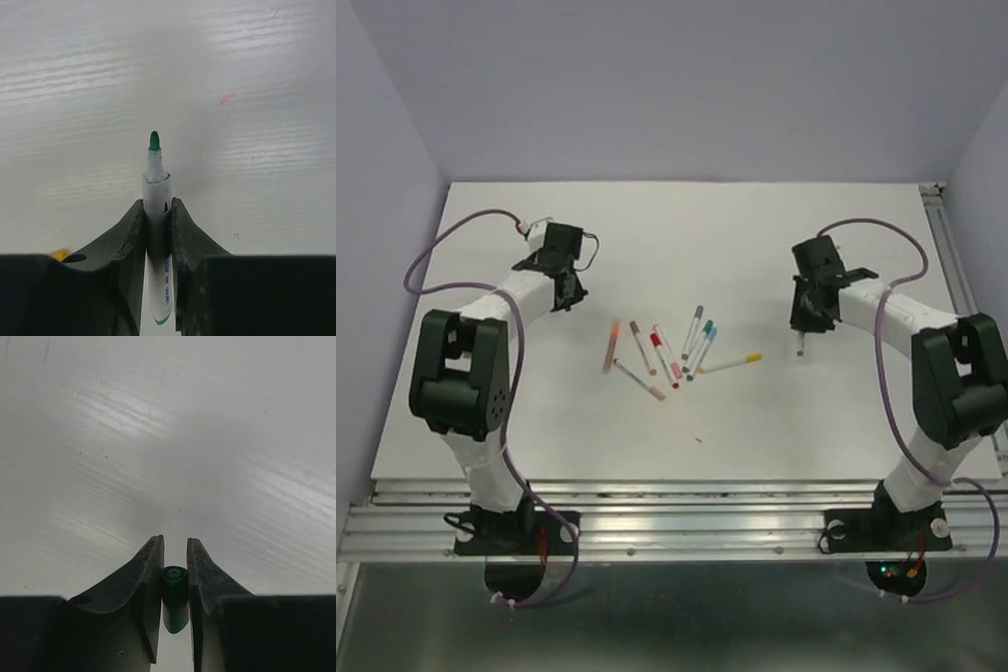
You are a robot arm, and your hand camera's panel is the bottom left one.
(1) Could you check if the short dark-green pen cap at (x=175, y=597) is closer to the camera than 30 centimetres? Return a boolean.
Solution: true
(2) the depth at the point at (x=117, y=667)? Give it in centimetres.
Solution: ~6.2 centimetres
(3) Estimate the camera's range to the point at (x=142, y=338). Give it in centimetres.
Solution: ~17.0 centimetres
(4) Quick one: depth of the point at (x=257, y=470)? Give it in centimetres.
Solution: ~18.1 centimetres
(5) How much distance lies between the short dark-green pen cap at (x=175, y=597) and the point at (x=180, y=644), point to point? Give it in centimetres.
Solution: ~10.1 centimetres
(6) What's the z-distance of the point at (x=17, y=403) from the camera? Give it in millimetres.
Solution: ~179 millimetres
